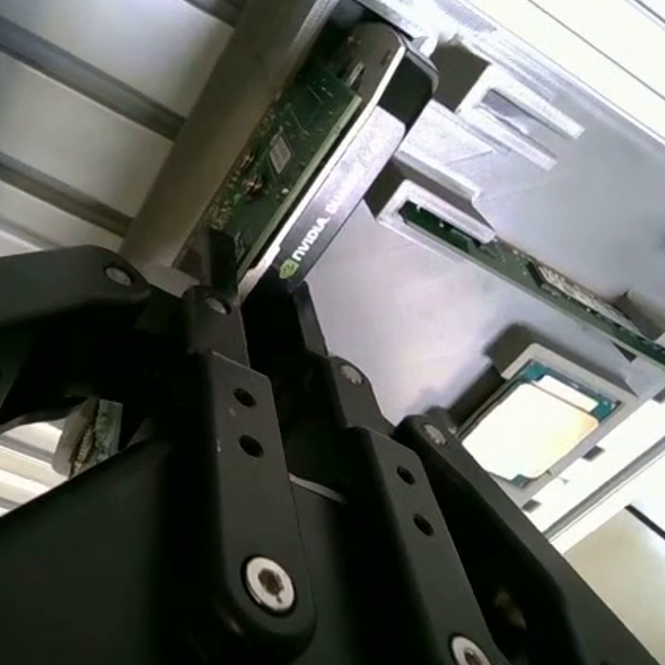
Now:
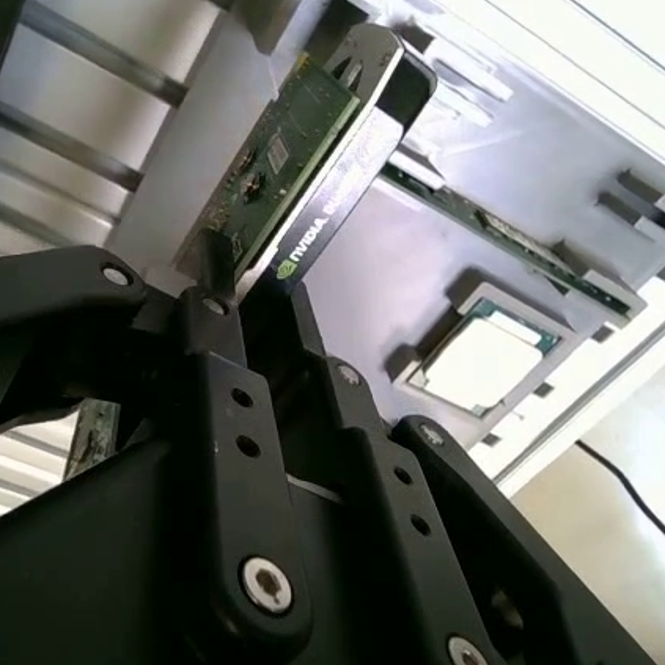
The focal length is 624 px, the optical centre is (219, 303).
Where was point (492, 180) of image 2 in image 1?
[546, 225]
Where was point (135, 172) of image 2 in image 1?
[125, 215]
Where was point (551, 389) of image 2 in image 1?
[601, 451]
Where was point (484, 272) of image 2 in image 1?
[533, 330]
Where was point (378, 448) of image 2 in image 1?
on the gripper
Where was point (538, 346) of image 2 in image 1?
[593, 413]
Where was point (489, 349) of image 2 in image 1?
[536, 416]
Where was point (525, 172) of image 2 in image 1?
[586, 215]
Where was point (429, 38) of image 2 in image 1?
[480, 62]
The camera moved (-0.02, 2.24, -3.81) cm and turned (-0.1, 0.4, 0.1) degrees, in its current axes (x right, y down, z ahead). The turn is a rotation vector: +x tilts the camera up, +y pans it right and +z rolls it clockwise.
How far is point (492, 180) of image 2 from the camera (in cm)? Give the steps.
Match in image 1: (546, 225)
Lens distortion: small
With the camera's turn undone = (546, 225) rotated by (0.1, -0.4, -0.1) degrees = (540, 224)
Shift in x = 540 - 492 = 48 px
Pixels from centre = 540 - 219 = 321 px
Depth = (focal length * move right - pixels from centre * move ahead) / shift = (624 * (-0.02) - 321 * (-3.81)) / 48 = (-12.48 - (-1223.01)) / 48 = 1210.53 / 48 = 25.2 cm
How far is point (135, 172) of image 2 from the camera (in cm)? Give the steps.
Match in image 1: (125, 215)
Lens distortion: small
With the camera's turn undone = (125, 215) rotated by (0.1, -0.4, -0.1) degrees = (120, 214)
Shift in y = 214 - 172 = 42 px
Pixels from centre = 214 - 303 = -89 px
Depth = (focal length * move down - pixels from centre * move ahead) / shift = (624 * 2.24 - (-89) * (-3.81)) / 42 = (1397.76 - 339.09) / 42 = 1058.67 / 42 = 25.2 cm
